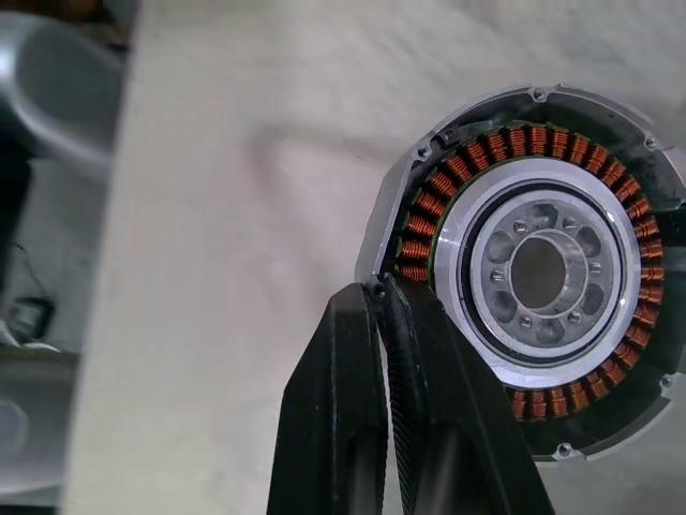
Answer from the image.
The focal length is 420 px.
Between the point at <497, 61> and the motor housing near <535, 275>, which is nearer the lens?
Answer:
the motor housing near <535, 275>
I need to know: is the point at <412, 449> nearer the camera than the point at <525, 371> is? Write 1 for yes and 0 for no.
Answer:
1
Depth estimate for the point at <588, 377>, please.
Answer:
10.6 cm
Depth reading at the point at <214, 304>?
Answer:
15.4 cm
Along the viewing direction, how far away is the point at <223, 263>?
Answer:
15.5 cm
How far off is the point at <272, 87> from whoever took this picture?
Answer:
16.2 cm
